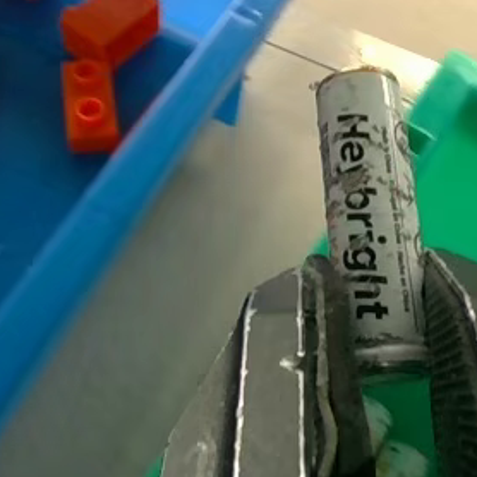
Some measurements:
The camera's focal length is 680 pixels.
Measured along its longest side, the battery at 362,215 is about 0.046m.
From the image, the width of the battery at 362,215 is estimated at 0.013m.
